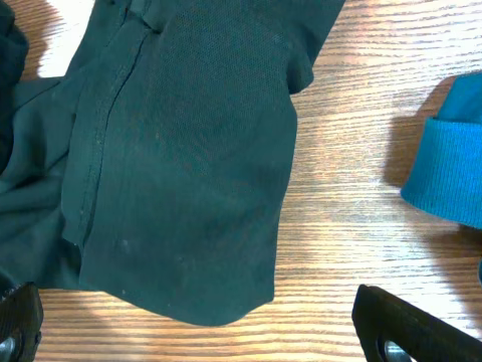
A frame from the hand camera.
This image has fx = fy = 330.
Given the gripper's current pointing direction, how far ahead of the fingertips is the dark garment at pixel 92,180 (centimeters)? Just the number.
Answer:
10.5
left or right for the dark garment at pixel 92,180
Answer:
left
